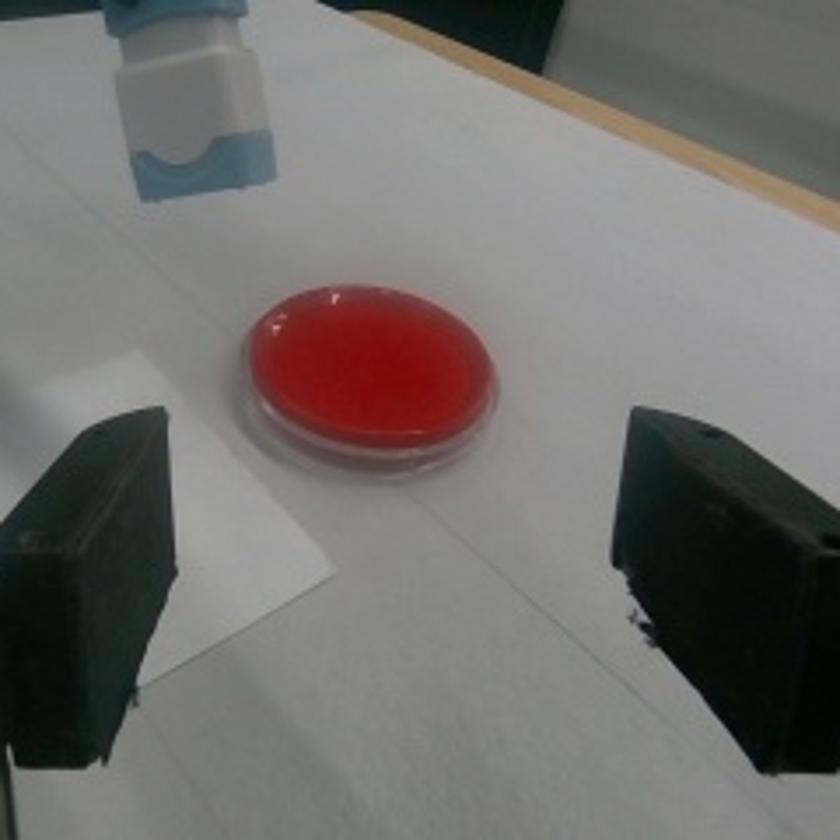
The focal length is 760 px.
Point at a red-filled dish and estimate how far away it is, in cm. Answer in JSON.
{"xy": [369, 372], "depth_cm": 23.3}
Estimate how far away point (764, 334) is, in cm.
29.4
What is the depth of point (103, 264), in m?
0.285
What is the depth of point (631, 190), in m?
0.379
